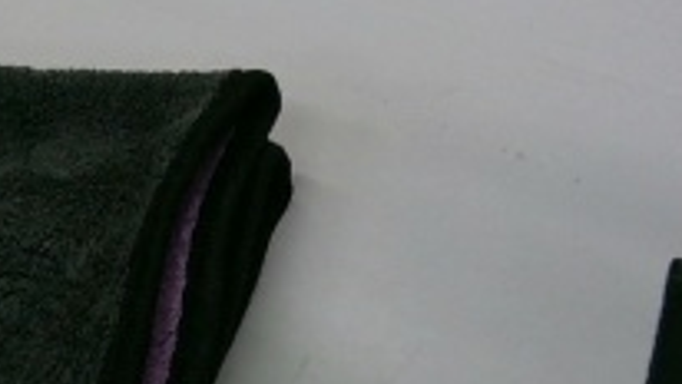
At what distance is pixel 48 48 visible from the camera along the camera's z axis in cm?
24.9

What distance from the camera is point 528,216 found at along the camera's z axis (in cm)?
18.4

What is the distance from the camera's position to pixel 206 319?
15.4cm

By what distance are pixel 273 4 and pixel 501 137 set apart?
0.096 metres

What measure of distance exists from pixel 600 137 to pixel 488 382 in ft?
0.255

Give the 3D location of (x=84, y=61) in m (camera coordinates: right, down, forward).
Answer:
(-0.089, -0.046, 0.242)

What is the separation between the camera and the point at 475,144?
20.2 centimetres

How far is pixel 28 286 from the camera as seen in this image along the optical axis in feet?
0.515

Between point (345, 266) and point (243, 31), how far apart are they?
10.4cm

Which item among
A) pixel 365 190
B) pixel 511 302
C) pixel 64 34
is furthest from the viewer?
pixel 64 34

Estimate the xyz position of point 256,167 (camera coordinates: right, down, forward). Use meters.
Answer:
(-0.022, -0.006, 0.181)

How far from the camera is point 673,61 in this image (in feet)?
0.707

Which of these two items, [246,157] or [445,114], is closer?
[246,157]

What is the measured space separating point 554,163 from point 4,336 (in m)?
0.140

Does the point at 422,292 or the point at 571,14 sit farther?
the point at 571,14

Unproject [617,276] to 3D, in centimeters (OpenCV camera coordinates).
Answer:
(6.1, 1.9, 17.1)

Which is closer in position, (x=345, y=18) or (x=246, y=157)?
(x=246, y=157)

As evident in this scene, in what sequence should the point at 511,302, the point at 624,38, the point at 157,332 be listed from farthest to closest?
the point at 624,38 > the point at 511,302 > the point at 157,332

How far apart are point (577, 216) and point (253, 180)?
0.079 m

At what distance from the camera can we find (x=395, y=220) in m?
0.187

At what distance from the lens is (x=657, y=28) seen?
22.6cm

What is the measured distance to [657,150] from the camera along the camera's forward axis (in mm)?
195

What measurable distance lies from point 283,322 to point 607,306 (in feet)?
0.235
